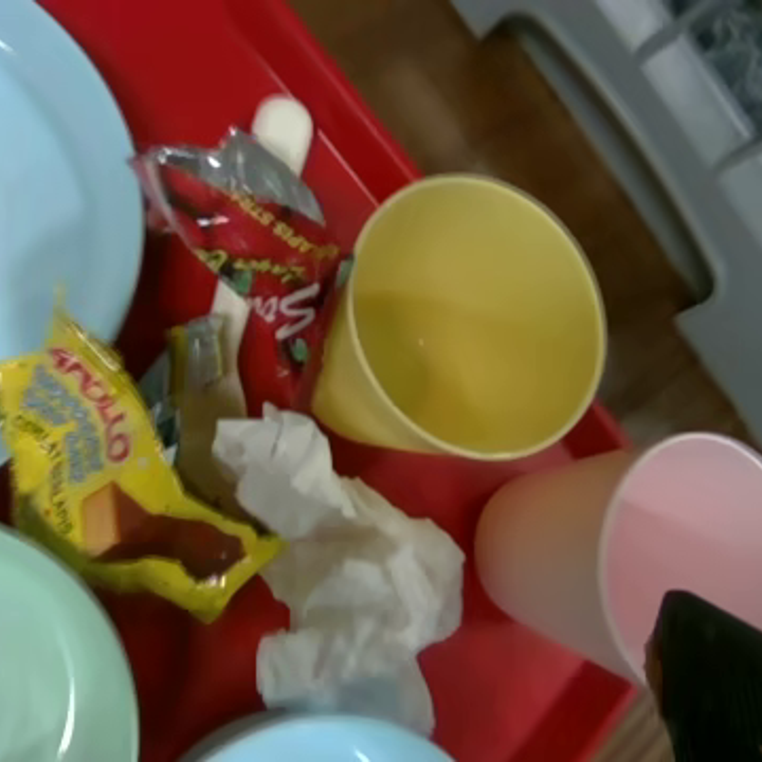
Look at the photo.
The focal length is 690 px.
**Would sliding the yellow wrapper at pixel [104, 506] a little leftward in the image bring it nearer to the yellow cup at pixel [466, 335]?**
no

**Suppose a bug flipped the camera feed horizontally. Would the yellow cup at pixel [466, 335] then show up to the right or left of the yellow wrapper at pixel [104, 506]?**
left

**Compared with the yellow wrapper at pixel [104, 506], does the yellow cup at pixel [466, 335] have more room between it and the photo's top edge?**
no

